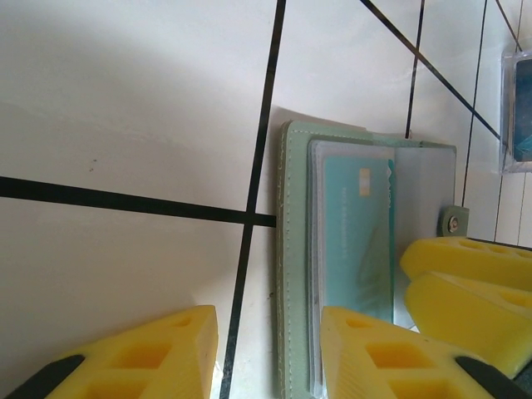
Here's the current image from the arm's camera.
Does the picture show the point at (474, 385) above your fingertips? no
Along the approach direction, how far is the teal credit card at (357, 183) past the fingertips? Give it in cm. 5.0
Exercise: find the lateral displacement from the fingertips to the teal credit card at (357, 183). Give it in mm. right: 35
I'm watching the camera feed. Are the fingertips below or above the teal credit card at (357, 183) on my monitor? below
